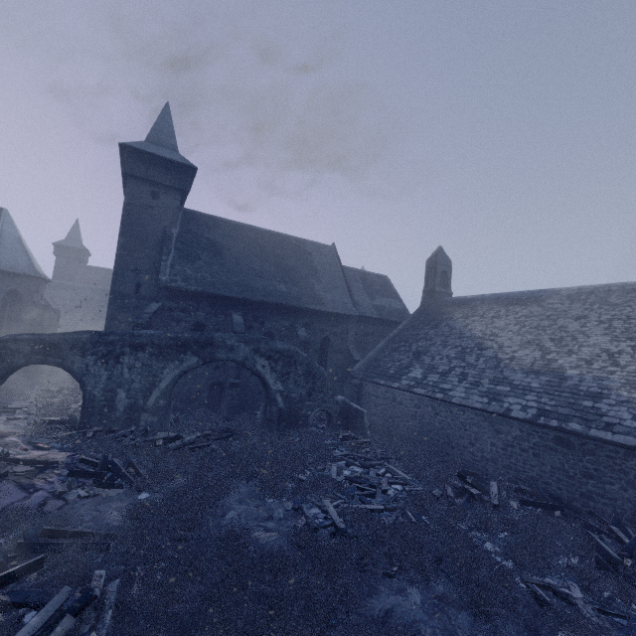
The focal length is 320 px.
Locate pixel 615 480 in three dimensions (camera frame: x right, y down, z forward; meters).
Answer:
(8.91, 4.86, 9.52)

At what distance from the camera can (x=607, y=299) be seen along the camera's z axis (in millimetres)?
14742

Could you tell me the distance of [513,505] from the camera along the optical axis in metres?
10.3

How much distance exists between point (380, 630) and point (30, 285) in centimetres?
2848

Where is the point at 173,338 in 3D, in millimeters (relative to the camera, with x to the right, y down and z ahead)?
(-6476, 912, 14242)

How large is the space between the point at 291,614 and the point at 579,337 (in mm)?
14850

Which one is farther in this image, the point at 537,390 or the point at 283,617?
the point at 537,390

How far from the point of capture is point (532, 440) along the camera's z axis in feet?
38.1

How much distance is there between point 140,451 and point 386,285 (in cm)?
2306

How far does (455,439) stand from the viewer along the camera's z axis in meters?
14.4

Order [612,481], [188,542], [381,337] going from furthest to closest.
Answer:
[381,337] > [612,481] > [188,542]

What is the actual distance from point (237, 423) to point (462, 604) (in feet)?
43.0

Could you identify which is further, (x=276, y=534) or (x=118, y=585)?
(x=276, y=534)

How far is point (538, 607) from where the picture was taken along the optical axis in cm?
609

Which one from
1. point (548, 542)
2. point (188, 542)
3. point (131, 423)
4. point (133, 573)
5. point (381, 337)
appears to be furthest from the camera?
point (381, 337)

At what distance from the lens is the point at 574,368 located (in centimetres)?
1241

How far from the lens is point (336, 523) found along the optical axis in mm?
8430

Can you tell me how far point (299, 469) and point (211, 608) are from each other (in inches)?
247

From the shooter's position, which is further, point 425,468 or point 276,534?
point 425,468

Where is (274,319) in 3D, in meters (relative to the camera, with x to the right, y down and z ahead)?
(-2.84, 0.10, 20.86)

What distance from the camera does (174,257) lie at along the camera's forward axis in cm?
1914

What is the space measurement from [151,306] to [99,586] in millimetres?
14085

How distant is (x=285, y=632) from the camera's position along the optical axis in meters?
5.08
